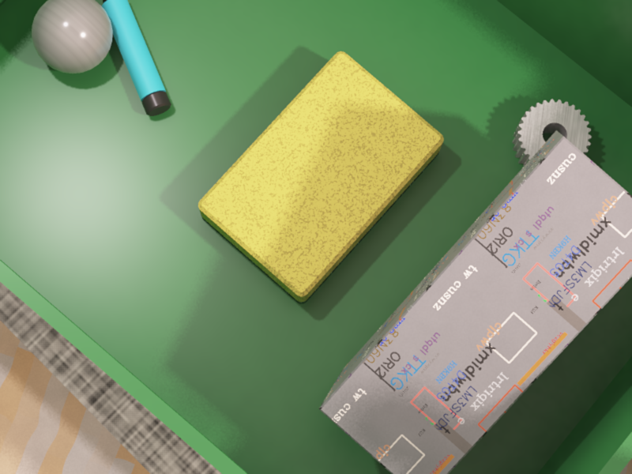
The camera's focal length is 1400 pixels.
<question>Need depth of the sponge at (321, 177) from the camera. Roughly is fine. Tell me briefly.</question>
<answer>Close to 730 mm.</answer>
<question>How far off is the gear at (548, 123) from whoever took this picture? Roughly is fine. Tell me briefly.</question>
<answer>It's roughly 746 mm from the lens.</answer>
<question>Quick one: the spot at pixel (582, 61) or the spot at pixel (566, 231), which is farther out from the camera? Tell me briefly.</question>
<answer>The spot at pixel (582, 61) is further.</answer>
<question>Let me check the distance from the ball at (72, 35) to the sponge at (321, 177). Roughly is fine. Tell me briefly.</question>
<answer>About 150 mm, straight-line.</answer>
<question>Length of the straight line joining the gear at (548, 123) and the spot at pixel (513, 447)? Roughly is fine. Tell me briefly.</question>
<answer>Around 172 mm, point to point.</answer>
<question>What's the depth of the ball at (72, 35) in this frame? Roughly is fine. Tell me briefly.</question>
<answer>About 731 mm from the camera.</answer>
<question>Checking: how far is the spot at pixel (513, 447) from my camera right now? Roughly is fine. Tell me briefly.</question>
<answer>Around 733 mm.</answer>
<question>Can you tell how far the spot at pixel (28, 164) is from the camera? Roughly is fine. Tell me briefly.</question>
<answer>Roughly 759 mm.</answer>
